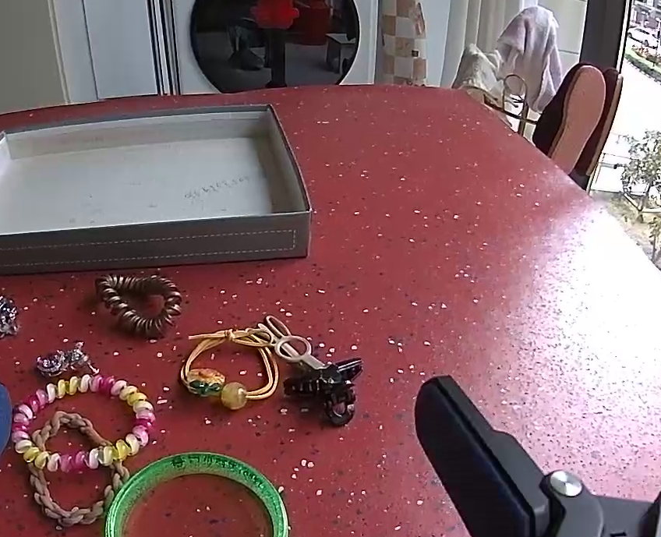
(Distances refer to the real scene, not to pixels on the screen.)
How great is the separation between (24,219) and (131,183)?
9.9 cm

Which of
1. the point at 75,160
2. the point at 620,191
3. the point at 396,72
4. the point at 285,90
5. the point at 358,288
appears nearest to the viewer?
the point at 358,288

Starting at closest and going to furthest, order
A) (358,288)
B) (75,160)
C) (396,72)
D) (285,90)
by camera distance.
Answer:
(358,288) < (75,160) < (285,90) < (396,72)

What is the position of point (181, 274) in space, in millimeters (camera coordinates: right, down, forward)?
(-98, 4, 305)

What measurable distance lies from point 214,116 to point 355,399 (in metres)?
0.339

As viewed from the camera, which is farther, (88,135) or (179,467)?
(88,135)

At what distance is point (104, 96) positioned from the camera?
4.215 ft

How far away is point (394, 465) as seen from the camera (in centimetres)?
21.5

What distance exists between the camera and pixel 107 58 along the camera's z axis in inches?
47.83

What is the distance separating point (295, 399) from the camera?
0.787ft

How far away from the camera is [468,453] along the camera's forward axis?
90mm

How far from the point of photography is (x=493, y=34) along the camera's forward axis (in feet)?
3.697

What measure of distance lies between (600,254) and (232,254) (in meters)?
0.304

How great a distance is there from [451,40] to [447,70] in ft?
0.318

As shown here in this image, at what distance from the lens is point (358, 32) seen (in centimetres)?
130.8

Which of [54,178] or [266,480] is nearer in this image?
[266,480]

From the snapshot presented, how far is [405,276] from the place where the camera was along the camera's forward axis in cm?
32.6

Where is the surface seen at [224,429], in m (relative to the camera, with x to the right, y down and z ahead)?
(-0.049, 0.079, 0.221)

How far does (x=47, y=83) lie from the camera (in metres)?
0.943

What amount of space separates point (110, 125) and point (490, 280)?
0.382 meters

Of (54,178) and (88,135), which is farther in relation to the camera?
(88,135)

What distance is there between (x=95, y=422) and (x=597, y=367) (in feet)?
0.971

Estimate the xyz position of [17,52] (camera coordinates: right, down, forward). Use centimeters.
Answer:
(-71.4, -52.0, 87.3)
